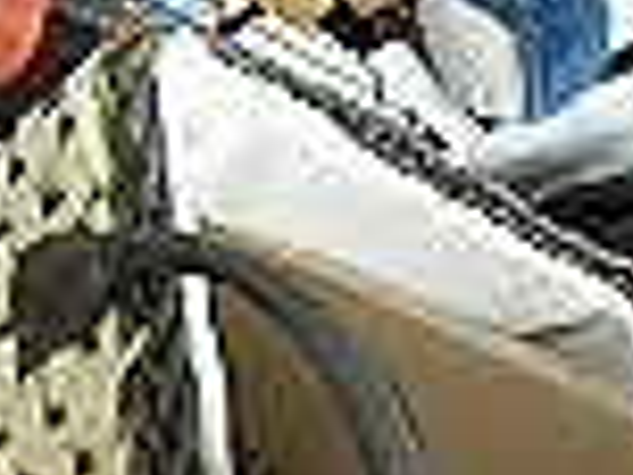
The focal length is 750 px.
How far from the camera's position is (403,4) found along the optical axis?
0.74m

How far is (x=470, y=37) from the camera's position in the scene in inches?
26.66

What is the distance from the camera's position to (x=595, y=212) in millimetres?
1655

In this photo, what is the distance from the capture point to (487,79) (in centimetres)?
67.8

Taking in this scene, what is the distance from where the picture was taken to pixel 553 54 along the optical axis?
2.177 ft

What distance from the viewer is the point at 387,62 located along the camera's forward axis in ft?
2.34
